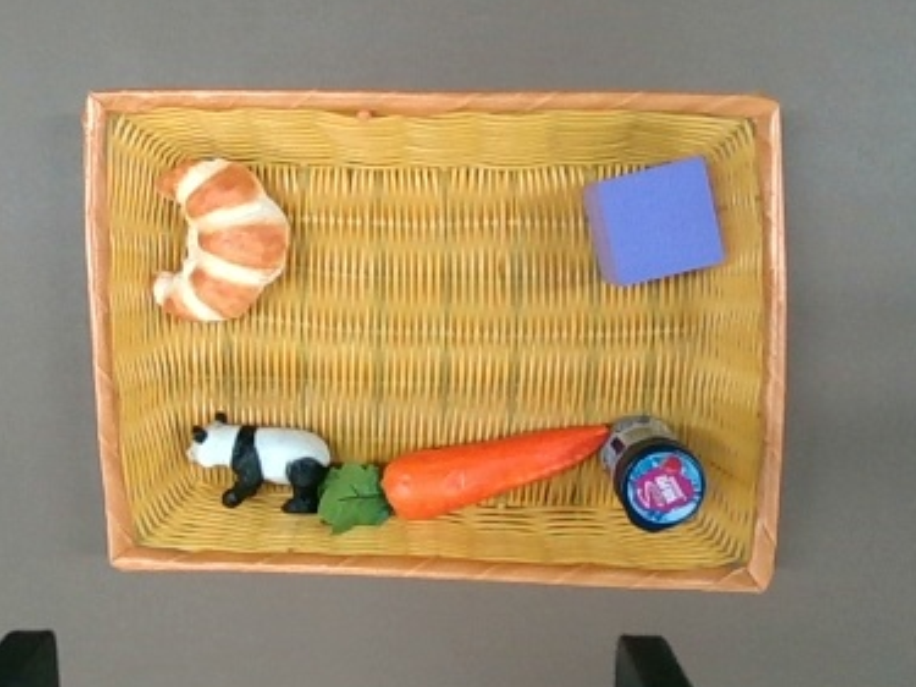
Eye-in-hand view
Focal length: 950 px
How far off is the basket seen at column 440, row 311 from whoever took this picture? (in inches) 23.7
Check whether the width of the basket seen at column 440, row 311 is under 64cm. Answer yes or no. Yes
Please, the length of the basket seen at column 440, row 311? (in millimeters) 399
